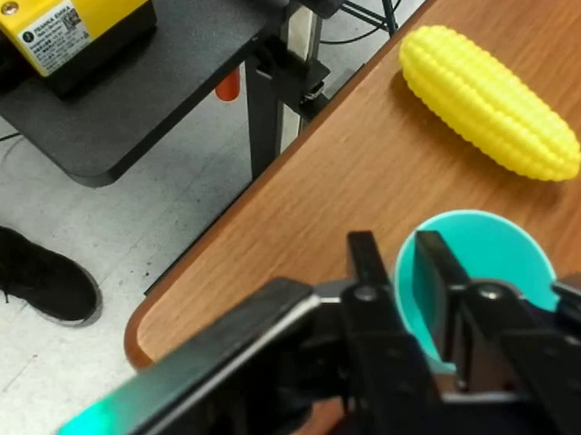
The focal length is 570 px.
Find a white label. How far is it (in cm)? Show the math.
Pixel: (54, 37)
Opposite edges: (31, 56), (81, 19)
Size in pixels = √((81 − 31)² + (56 − 19)²) = 62 px
True size ≈ 3.0 cm
Depth = focal length × true size ÷ size in pixels = 570 × 3.0 ÷ 62 = 27.6 cm
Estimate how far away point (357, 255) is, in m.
0.157
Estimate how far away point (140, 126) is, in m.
0.310
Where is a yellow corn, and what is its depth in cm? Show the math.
Pixel: (462, 82)
Opposite edges: (406, 38), (574, 176)
Size in pixels = √((574 − 406)² + (176 − 38)²) = 217 px
True size ≈ 9.2 cm
Depth = focal length × true size ÷ size in pixels = 570 × 9.2 ÷ 217 = 24.2 cm
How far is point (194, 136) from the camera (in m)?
1.078
